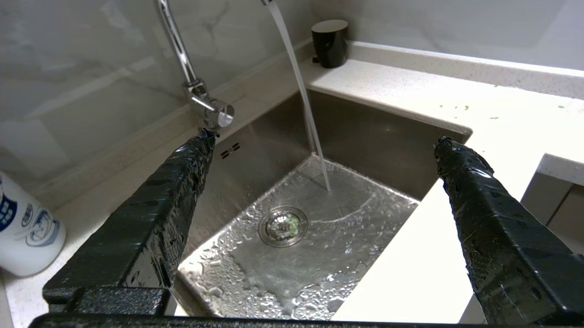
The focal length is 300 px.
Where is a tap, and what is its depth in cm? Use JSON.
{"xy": [213, 110], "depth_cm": 54.0}
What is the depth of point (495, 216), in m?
0.088
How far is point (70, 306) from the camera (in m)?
0.062
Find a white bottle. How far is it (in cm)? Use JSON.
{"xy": [31, 229], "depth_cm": 38.6}
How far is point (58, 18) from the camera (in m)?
0.445
